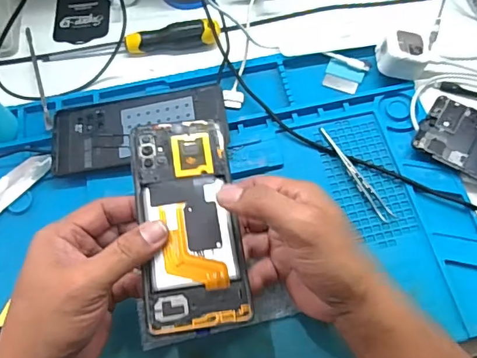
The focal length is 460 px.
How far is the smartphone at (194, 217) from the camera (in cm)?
34.8
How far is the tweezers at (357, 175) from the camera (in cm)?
43.7
